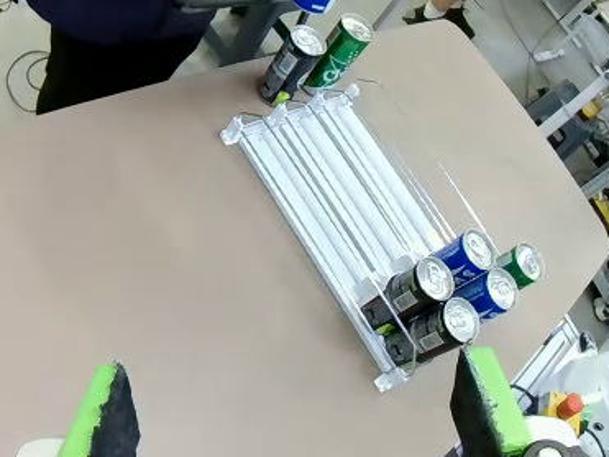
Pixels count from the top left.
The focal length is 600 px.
what is distance of point <468, 318> to the camera
Report lengths in inches.
Answer:
About 25.3 inches
what is distance of point <503, 69> to the camera
Report lengths in inches.
Answer:
About 114.3 inches
what is distance of point <79, 204> to the camera
Report lengths in inches.
Answer:
About 24.2 inches
what is distance of point <51, 263> to the camera
Report lengths in inches.
Answer:
About 22.5 inches
what is distance of point <534, 76> to the camera
Report lengths in inches.
Answer:
About 120.1 inches
what is distance of point <434, 168> to the camera
Report lengths in inches.
Answer:
About 36.6 inches
